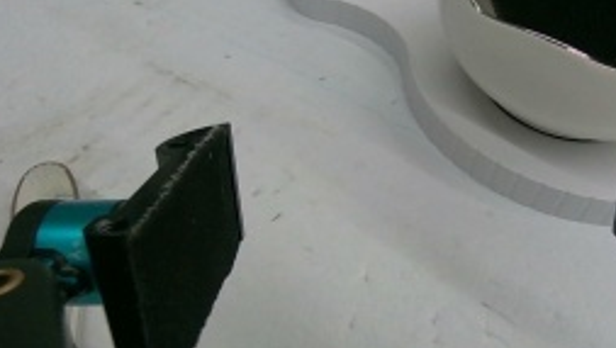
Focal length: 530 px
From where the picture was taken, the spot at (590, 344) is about 0.164m away.
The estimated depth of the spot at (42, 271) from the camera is 0.074m.
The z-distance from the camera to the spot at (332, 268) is 0.186m.
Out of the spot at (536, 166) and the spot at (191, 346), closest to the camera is the spot at (191, 346).
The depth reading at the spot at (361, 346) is 0.166m.
